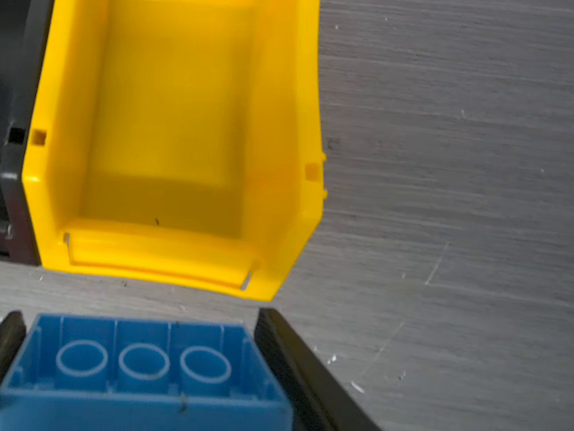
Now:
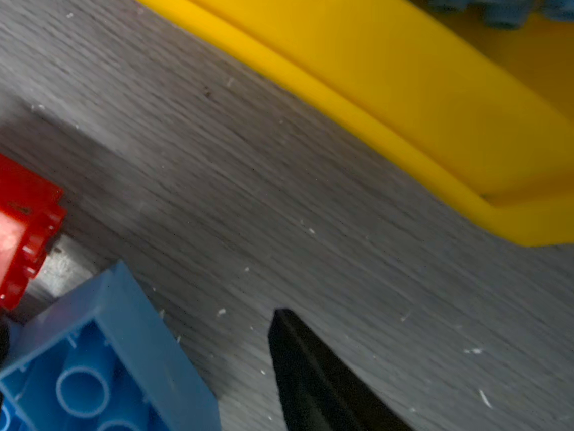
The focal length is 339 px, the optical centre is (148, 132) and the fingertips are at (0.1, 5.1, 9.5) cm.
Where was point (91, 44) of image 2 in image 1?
[56, 288]
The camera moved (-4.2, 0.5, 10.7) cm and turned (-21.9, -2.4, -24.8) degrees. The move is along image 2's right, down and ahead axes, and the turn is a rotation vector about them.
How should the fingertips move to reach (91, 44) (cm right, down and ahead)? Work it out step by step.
In image 1: (56, 288)
Lens distortion: small, but non-square pixels can throw off triangulation
Estimated depth: about 11.2 cm
Right of the camera: about -1.9 cm
Down from the camera: about -2.7 cm
Offset = (right, down, depth) - fingertips = (-1.9, -2.7, 11.2) - (0.1, 5.1, 9.5) = (-2.0, -7.8, 1.7) cm
Between the fingers? no
